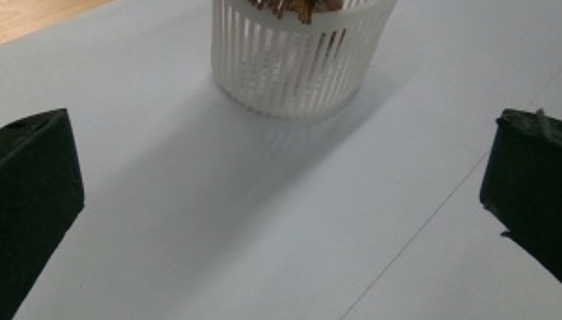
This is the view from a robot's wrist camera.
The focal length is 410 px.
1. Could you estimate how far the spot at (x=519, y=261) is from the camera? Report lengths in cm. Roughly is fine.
The depth is 26 cm.
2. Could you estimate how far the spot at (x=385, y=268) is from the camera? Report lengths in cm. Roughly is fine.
The depth is 24 cm.
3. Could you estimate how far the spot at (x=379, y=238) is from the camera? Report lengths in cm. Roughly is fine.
The depth is 25 cm.
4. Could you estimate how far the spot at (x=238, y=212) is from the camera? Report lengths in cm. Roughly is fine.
The depth is 24 cm.
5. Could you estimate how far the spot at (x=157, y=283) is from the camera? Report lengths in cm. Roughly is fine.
The depth is 21 cm.
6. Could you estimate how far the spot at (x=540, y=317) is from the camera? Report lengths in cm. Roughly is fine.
The depth is 24 cm.
